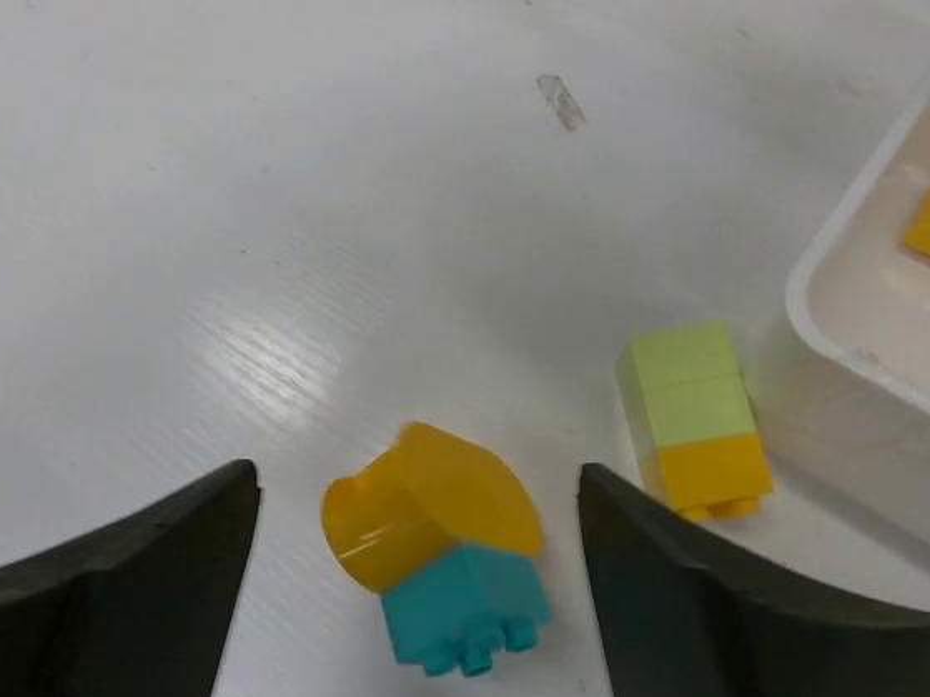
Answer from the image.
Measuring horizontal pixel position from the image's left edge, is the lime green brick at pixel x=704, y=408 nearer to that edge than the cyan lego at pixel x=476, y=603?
no
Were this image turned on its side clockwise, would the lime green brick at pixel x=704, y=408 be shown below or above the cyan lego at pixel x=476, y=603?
below
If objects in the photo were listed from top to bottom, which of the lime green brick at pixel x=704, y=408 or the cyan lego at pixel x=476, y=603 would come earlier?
the lime green brick
